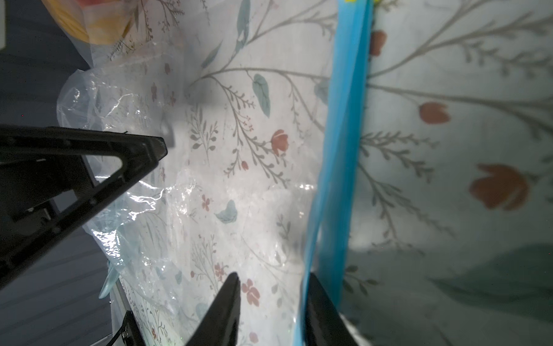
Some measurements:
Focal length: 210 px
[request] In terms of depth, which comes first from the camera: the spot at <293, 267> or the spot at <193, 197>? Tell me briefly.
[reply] The spot at <293, 267>.
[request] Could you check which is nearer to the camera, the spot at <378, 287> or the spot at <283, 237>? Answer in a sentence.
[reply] The spot at <378, 287> is nearer.
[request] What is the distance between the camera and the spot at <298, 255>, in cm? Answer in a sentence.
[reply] I'd estimate 10.3 cm.
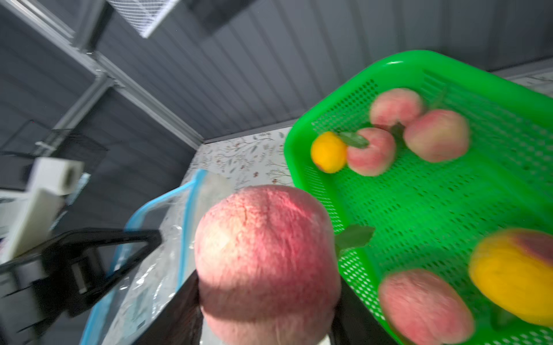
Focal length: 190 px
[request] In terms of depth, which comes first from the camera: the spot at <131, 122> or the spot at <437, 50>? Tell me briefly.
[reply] The spot at <437, 50>.
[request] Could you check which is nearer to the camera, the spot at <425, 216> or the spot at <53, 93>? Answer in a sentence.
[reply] The spot at <425, 216> is nearer.
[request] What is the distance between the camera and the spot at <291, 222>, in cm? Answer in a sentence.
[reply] I'd estimate 7.1 cm.
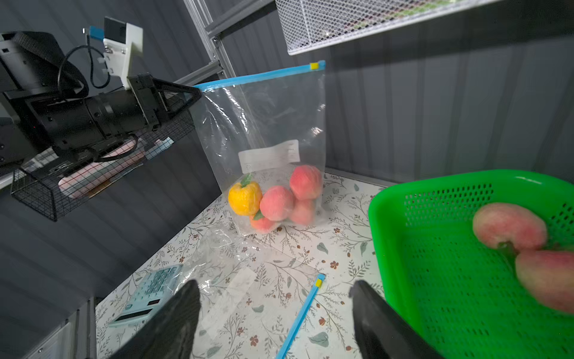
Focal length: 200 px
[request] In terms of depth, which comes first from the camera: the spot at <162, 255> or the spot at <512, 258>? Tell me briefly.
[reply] The spot at <512, 258>.
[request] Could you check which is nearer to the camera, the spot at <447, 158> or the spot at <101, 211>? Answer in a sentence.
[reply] The spot at <447, 158> is nearer.
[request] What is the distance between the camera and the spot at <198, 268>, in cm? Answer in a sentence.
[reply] I'd estimate 54.6 cm.
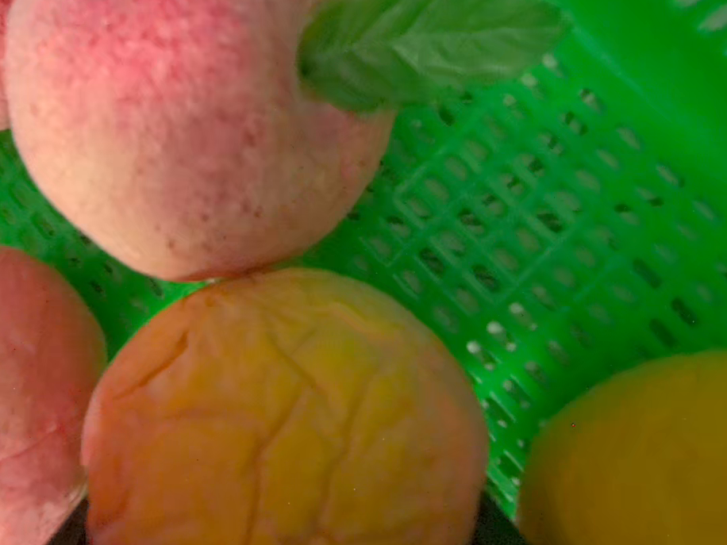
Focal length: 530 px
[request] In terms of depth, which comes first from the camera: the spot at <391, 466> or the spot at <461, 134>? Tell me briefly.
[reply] The spot at <391, 466>.
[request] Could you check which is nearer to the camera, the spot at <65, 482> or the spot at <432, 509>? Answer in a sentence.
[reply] The spot at <432, 509> is nearer.
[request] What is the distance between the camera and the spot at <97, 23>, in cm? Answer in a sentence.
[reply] I'd estimate 6.4 cm.
